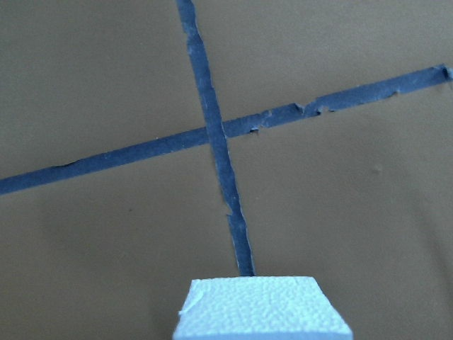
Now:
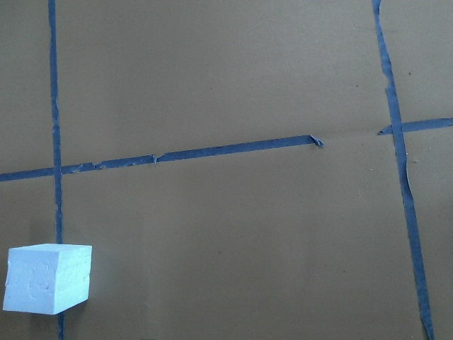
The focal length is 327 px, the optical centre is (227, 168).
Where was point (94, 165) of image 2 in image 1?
[303, 108]
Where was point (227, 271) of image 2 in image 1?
out of view
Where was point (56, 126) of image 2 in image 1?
[194, 39]
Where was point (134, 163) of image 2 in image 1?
[399, 91]
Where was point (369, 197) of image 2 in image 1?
out of view
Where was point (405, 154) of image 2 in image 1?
out of view
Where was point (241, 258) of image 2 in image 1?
out of view
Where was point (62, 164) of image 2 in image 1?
[225, 117]
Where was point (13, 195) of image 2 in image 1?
[124, 198]
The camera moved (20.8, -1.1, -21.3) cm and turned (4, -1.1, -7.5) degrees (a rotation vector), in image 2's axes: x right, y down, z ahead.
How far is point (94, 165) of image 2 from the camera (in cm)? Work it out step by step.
Match in image 1: (303, 108)
Lens distortion: small
Corrected for the turn = (303, 108) rotated by (-4, 1.1, 7.5) degrees = (315, 142)
Disparity in x = 315 - 94 = 221 px
Pixels from centre = 315 - 227 = 88 px
Depth = (focal length * move right - pixels from centre * move ahead) / disparity = (327 * 20.8 - 88 * (-21.3)) / 221 = (6801.6 - (-1874.4)) / 221 = 8676 / 221 = 39.3 cm
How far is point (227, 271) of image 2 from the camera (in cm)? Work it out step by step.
Match in image 1: out of view, so can't triangulate
Depth: about 35.5 cm
